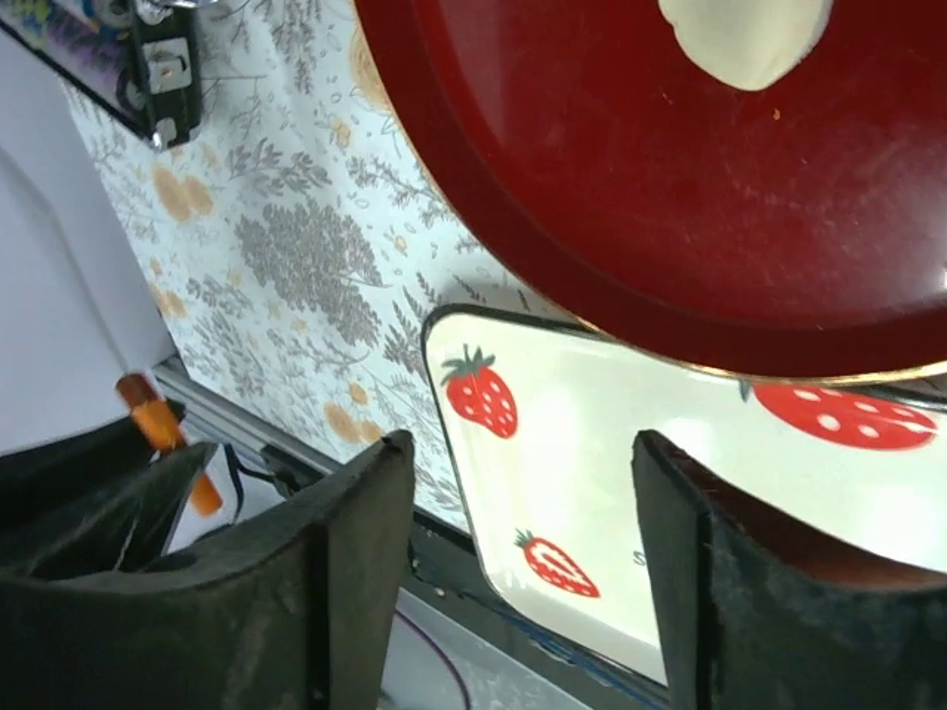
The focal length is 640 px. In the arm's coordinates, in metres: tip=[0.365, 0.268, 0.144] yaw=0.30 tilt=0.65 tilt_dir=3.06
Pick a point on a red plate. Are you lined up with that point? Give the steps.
Red plate: pixel (863, 221)
Where the gripper would land if it went straight down: (737, 228)
Error right in the picture ≈ 0.041 m
Error up in the picture ≈ 0.014 m
Picture right, in the arm's axes = (cos(yaw), sin(yaw)) = (cos(0.30), sin(0.30)) = (0.955, 0.296)
Picture up, in the arm's axes = (-sin(yaw), cos(yaw)) = (-0.296, 0.955)
Move = error right × picture right + error up × picture up = 0.041 × (0.955, 0.296) + 0.014 × (-0.296, 0.955) = (0.035, 0.026) m
Target = tip + move = (0.365, 0.268) + (0.035, 0.026) = (0.400, 0.294) m
Length of the move = √(0.035² + 0.026²) = 0.044 m
Lined up (within 0.02 m)? 0.044 ≥ 0.02, so no
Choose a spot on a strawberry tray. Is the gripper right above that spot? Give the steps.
Strawberry tray: pixel (910, 474)
Where the gripper would land if it went straight down: (737, 228)
Error right in the picture ≈ 0.087 m
Error up in the picture ≈ -0.082 m
Picture right, in the arm's axes = (cos(yaw), sin(yaw)) = (cos(0.30), sin(0.30)) = (0.955, 0.296)
Picture up, in the arm's axes = (-sin(yaw), cos(yaw)) = (-0.296, 0.955)
Move = error right × picture right + error up × picture up = 0.087 × (0.955, 0.296) + (-0.082) × (-0.296, 0.955) = (0.107, -0.053) m
Target = tip + move = (0.365, 0.268) + (0.107, -0.053) = (0.472, 0.215) m
Length of the move = √(0.107² + (-0.053)²) = 0.119 m
Lined up (within 0.02 m)? 0.119 ≥ 0.02, so no
